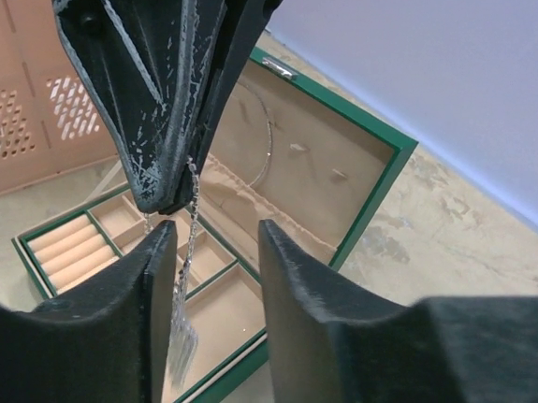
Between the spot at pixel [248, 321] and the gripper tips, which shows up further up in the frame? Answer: the gripper tips
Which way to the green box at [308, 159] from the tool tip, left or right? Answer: right
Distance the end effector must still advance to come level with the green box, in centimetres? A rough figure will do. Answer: approx. 15 cm
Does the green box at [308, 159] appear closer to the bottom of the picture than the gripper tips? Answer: no
